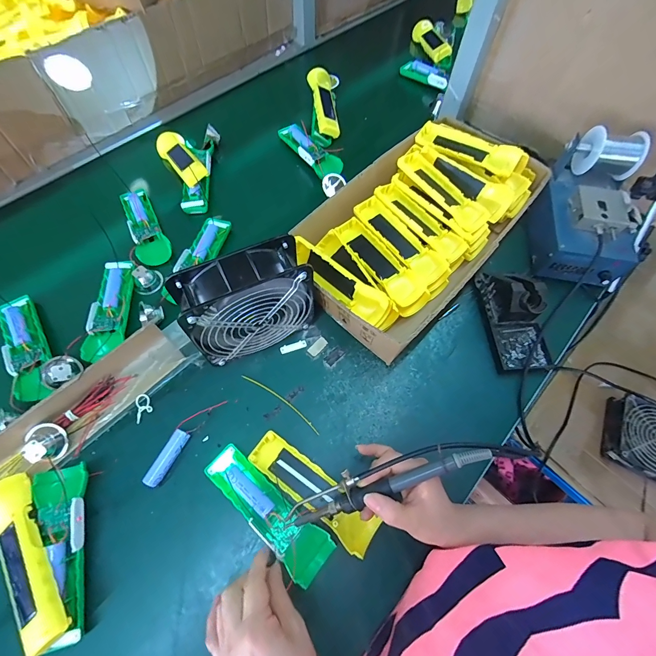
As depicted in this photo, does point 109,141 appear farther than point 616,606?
Yes

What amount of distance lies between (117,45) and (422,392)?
31.27 inches

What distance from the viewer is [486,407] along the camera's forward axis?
0.455 metres

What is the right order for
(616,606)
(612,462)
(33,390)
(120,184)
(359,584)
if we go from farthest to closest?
(120,184)
(612,462)
(33,390)
(359,584)
(616,606)

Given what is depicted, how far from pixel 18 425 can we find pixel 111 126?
1.960 feet

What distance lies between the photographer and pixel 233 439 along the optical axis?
0.423m

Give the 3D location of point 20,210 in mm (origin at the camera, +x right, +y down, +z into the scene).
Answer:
(-621, -238, 682)

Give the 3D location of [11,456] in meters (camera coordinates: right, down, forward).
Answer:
(-0.376, 0.152, 0.401)

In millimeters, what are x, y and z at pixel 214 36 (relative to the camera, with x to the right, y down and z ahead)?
(-245, -628, 727)

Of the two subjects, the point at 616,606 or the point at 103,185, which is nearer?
the point at 616,606

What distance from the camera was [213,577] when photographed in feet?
1.197

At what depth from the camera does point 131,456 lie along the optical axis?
0.412 metres

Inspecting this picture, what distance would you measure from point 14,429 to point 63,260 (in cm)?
52.9

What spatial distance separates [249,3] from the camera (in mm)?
740

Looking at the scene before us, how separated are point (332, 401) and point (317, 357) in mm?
65

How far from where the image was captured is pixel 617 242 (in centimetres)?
49.6

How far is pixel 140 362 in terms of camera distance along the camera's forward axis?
45.7 centimetres

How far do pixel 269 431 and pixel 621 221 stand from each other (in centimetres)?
57.9

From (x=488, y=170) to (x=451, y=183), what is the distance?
0.210 feet

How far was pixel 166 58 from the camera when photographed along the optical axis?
675 millimetres

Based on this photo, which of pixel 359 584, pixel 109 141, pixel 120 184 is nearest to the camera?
pixel 359 584

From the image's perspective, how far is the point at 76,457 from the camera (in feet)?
1.321

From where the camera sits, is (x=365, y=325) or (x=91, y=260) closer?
(x=365, y=325)
